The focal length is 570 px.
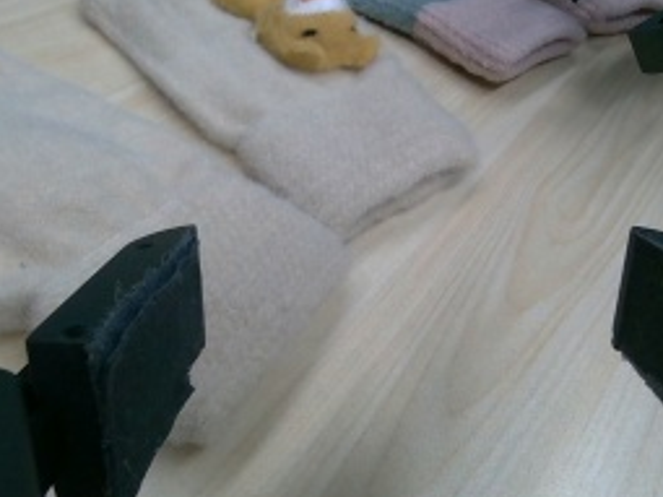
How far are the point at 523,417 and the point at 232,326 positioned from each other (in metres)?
0.08

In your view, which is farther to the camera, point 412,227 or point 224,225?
point 412,227

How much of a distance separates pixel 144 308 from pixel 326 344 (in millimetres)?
91

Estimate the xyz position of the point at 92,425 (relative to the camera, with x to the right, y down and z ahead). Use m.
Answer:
(-0.028, 0.020, 0.068)

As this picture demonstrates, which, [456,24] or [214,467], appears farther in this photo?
[456,24]

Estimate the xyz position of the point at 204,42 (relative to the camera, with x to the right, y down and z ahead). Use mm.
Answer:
(-52, -85, 231)

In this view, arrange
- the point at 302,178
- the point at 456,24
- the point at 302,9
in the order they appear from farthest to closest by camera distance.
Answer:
the point at 456,24 → the point at 302,9 → the point at 302,178

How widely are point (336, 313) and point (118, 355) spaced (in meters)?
0.10

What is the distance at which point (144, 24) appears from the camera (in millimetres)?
235

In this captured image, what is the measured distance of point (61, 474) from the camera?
70mm

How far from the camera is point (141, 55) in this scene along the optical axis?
226 millimetres

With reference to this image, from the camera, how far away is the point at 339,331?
166 mm

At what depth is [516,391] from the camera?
0.530 feet

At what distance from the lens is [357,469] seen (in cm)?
14.3

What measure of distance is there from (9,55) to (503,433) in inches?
8.49

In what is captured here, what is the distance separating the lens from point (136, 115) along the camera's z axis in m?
0.20

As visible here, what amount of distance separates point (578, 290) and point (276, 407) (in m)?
0.11

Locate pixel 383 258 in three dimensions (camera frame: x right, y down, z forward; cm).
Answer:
(1.7, 0.3, 18.4)

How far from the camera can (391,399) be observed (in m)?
0.15

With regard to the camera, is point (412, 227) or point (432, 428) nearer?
point (432, 428)

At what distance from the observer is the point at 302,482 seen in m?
0.14

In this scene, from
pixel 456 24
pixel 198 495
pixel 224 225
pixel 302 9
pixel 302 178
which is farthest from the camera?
pixel 456 24

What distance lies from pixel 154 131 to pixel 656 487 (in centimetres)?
18.6
